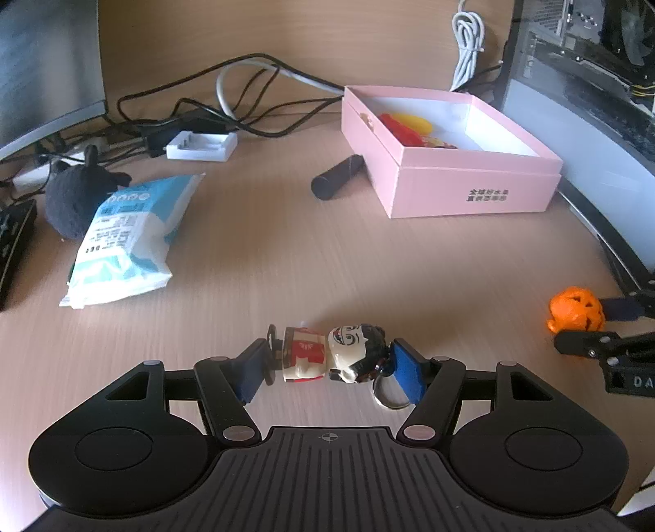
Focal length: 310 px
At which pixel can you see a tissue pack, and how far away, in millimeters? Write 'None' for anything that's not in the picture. (x=126, y=237), 162 mm
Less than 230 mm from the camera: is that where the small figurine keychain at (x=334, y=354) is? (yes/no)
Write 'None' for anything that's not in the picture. yes
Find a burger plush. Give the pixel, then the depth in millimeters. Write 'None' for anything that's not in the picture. None
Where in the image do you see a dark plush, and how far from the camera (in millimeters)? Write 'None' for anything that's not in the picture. (x=69, y=196), 180 mm
